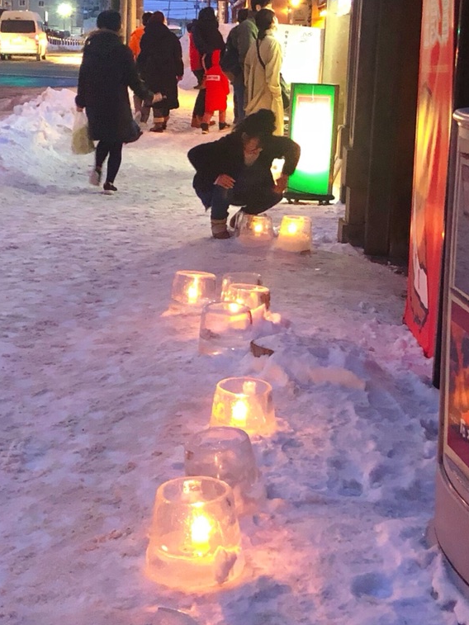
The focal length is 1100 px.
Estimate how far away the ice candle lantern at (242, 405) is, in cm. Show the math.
Edge pixels: (210, 416), (275, 416)
Actual size: about 30.6 cm
Size in the image = 275 - 210 = 65 px
Distance from the camera = focal length * actual size / size in the image = 1100 * 30.6 / 65 = 517.8 cm
